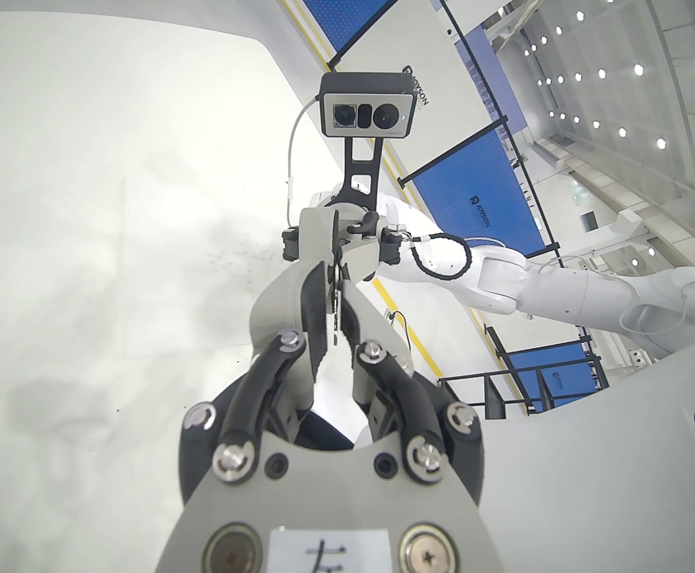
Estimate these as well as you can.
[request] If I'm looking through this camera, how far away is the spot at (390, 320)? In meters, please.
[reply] 2.015 m
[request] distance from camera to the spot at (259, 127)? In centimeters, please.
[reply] 47.7 cm
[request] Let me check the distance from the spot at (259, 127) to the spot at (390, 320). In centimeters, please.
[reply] 172.9 cm
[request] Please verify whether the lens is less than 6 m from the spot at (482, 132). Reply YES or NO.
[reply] YES
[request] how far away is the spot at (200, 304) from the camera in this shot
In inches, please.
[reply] 12.0 in
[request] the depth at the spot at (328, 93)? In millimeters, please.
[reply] 171 mm
